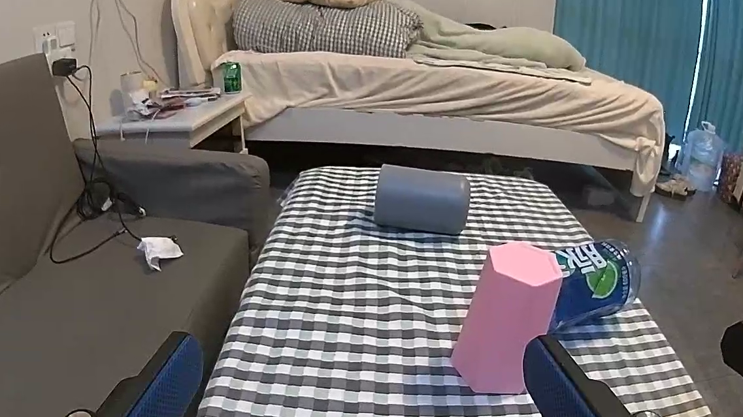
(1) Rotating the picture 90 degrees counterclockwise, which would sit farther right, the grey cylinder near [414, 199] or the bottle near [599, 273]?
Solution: The bottle.
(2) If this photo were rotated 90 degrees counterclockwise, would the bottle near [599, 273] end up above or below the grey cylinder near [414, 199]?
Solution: Above.
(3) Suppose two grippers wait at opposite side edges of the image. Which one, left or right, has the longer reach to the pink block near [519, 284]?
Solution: Left.
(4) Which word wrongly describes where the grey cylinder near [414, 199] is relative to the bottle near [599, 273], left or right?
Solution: Right.
